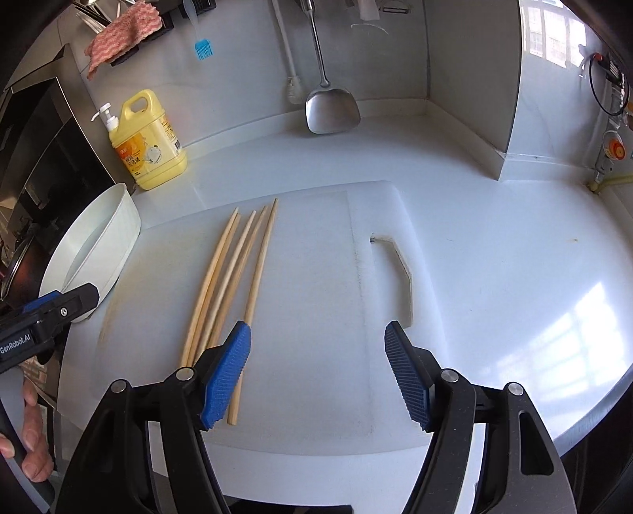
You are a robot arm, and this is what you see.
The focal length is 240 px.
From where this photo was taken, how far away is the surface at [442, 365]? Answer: The camera is 15.2 cm from the surface at [442, 365].
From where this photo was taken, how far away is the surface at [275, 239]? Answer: The camera is 24.7 cm from the surface at [275, 239].
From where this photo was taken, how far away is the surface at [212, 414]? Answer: The camera is 6.5 cm from the surface at [212, 414].
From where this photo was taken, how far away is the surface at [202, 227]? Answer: The camera is 28.6 cm from the surface at [202, 227].
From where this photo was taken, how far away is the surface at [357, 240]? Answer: The camera is 22.8 cm from the surface at [357, 240].
